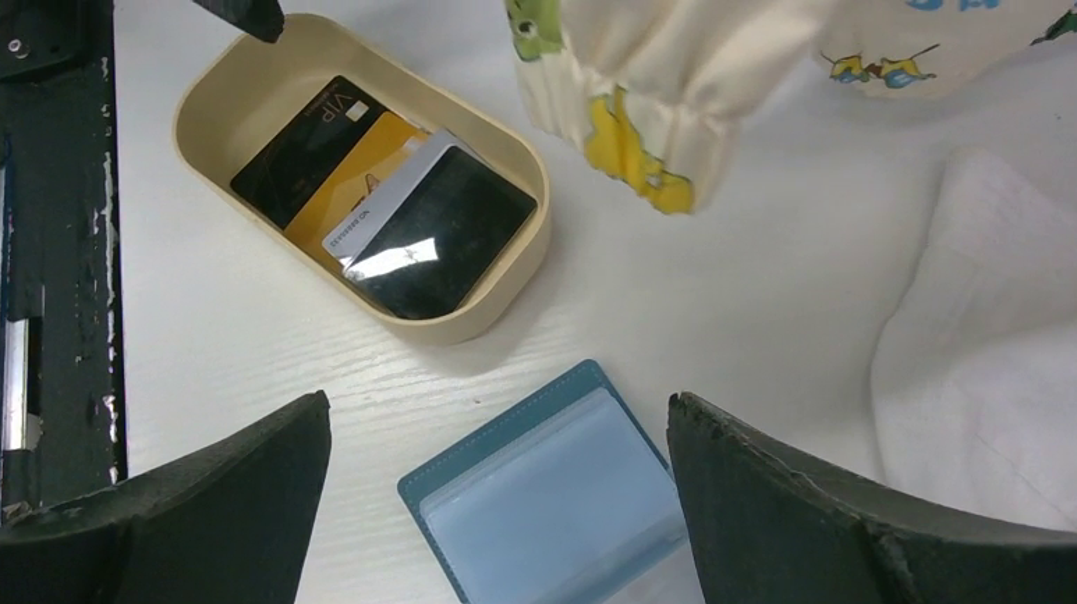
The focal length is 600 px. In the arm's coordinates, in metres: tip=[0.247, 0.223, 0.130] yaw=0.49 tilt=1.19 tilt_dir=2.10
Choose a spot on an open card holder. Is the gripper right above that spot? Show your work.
Open card holder: at (558, 517)
Going straight down, the gripper lands at: (525, 454)
Error right in the image ≈ 0.013 m
Error up in the image ≈ -0.025 m
Image right, in the arm's axes = (cos(yaw), sin(yaw)) = (cos(0.49), sin(0.49)) = (0.882, 0.471)
Image up, in the arm's axes = (-sin(yaw), cos(yaw)) = (-0.471, 0.882)
Move = error right * image right + error up * image up = 0.013 * (0.882, 0.471) + (-0.025) * (-0.471, 0.882) = (0.023, -0.016) m
New position = tip + move = (0.247, 0.223) + (0.023, -0.016) = (0.270, 0.207) m
Distance to move = sqrt(0.023^2 + (-0.016)^2) = 0.028 m
Lined up (within 0.02 m)? 0.028 >= 0.02, so no
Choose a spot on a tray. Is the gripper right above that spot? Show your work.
Tray: at (473, 327)
Going straight down, the gripper lands at: (525, 454)
Error right in the image ≈ -0.023 m
Error up in the image ≈ 0.055 m
Image right, in the arm's axes = (cos(yaw), sin(yaw)) = (cos(0.49), sin(0.49)) = (0.882, 0.471)
Image up, in the arm's axes = (-sin(yaw), cos(yaw)) = (-0.471, 0.882)
Move = error right * image right + error up * image up = -0.023 * (0.882, 0.471) + 0.055 * (-0.471, 0.882) = (-0.046, 0.038) m
New position = tip + move = (0.247, 0.223) + (-0.046, 0.038) = (0.201, 0.261) m
Distance to move = sqrt((-0.046)^2 + 0.038^2) = 0.060 m
Lined up (within 0.02 m)? 0.060 >= 0.02, so no
